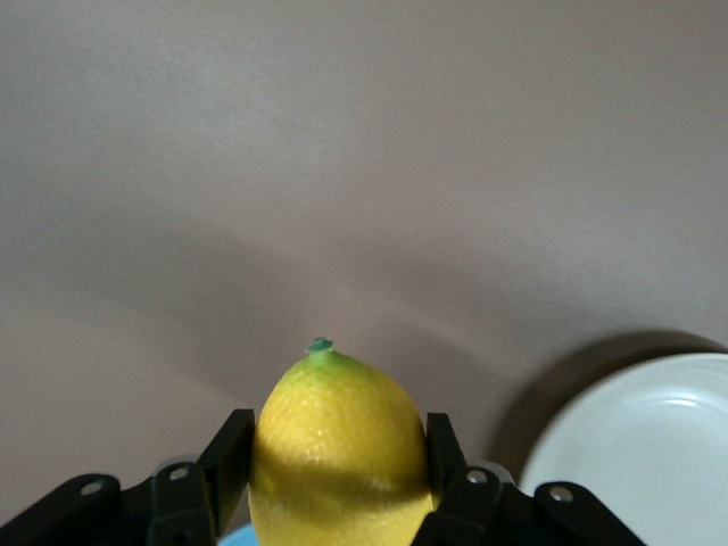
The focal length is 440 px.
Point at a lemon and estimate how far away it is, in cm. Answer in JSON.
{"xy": [339, 457], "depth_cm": 12.4}
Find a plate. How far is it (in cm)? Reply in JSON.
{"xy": [640, 438], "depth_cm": 26.5}
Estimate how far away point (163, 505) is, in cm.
9.8
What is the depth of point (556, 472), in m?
0.265
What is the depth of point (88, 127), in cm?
23.8
